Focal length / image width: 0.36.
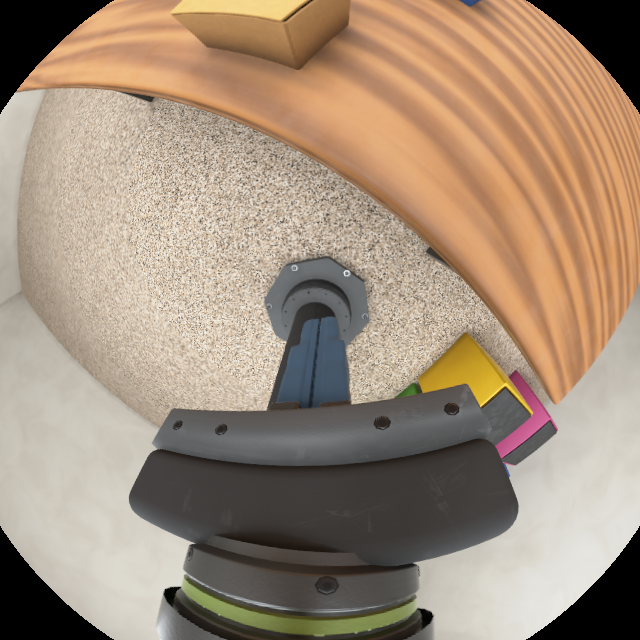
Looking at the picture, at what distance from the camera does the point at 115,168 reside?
0.70 meters

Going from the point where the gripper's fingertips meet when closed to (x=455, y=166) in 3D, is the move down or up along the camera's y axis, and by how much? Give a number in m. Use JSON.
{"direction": "up", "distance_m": 0.124}

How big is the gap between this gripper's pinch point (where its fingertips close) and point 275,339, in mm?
1023

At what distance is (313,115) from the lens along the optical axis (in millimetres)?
117

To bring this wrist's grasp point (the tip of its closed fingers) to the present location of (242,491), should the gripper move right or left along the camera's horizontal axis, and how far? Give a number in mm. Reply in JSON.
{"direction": "left", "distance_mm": 21}

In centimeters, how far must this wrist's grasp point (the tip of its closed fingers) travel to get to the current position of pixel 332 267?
79.0

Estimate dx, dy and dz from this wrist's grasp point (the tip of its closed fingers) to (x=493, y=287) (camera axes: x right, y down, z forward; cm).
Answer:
(15.9, -3.7, 1.4)

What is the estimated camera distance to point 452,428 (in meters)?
0.05

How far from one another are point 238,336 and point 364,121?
1.16 meters

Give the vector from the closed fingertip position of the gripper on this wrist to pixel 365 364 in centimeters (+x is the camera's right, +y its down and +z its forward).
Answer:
(24.1, 23.1, 104.1)

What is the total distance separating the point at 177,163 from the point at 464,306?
1.55 meters

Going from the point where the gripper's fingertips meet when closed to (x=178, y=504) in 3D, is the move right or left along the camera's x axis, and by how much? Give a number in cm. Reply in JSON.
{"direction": "left", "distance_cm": 4.0}

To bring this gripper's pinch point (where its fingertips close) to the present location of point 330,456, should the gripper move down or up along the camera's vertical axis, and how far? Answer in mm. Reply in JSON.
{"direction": "down", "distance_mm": 28}

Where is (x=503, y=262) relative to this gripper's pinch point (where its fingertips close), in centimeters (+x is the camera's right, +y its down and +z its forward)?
(16.4, -5.9, 0.2)

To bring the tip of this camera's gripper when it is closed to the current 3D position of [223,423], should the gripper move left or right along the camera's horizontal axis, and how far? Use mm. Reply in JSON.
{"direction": "left", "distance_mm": 34}

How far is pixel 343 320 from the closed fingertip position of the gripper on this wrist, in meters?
0.77

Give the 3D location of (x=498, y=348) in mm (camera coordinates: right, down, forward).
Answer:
(1104, 176, 1112)

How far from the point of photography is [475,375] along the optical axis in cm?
86.8

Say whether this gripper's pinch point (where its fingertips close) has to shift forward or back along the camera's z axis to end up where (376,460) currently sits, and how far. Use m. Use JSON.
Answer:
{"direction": "back", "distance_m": 0.105}

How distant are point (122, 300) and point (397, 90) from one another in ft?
5.43
